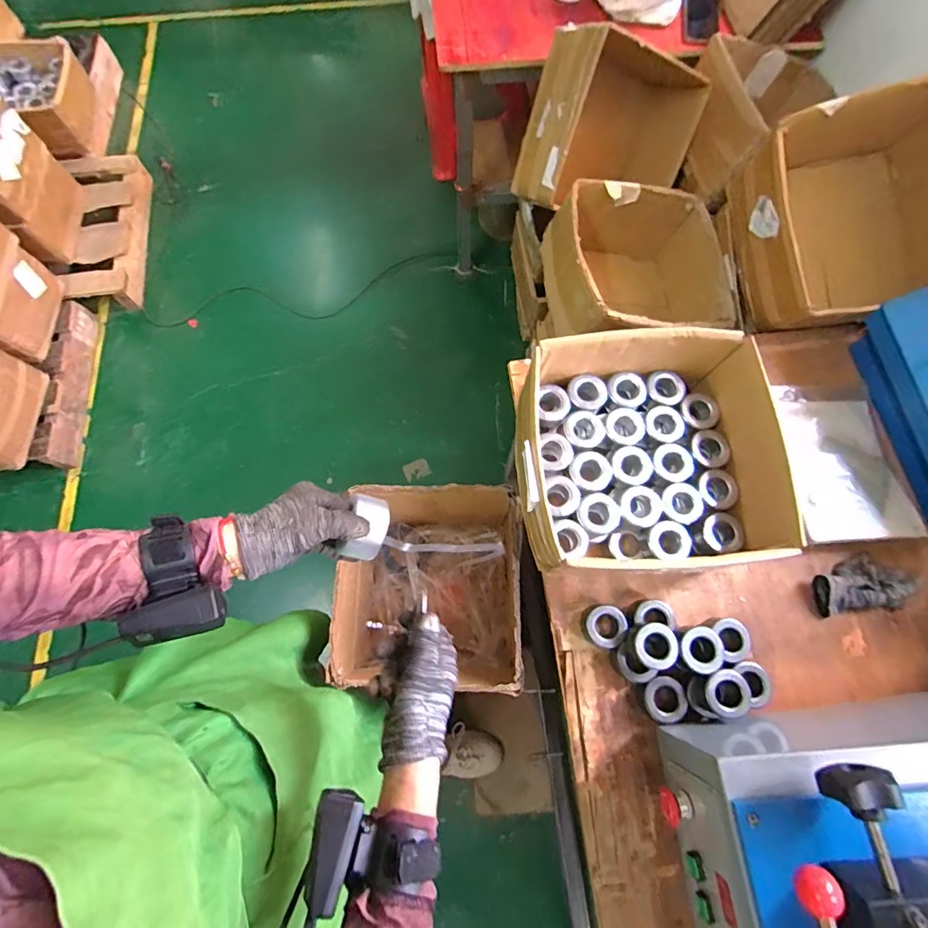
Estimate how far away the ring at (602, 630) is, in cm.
69.1
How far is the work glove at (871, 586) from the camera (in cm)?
71.1
